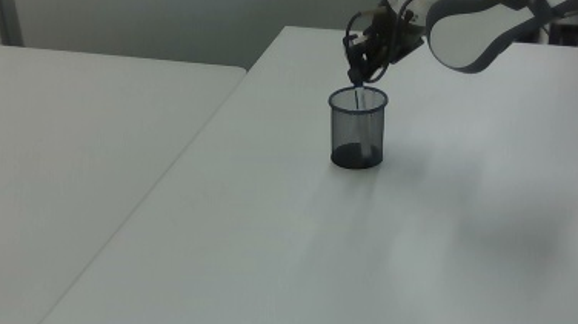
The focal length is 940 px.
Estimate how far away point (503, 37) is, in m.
1.090
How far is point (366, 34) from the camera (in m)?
1.331
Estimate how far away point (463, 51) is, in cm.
111.9
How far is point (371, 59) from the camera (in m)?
1.364
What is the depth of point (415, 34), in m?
1.291
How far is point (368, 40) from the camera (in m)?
1.326
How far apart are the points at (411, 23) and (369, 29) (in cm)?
6.9
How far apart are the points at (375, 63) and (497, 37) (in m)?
0.334
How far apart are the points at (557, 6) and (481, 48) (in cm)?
10.1
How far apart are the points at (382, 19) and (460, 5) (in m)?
0.205
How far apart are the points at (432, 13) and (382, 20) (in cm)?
16.1
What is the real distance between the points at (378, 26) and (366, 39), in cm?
3.1
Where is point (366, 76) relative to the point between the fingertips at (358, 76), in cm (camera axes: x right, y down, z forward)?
1.2, 0.0, -0.1
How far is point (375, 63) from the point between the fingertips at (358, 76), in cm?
3.8
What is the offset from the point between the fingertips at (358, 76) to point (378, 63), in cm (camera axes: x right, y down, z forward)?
2.5, -1.1, -3.4
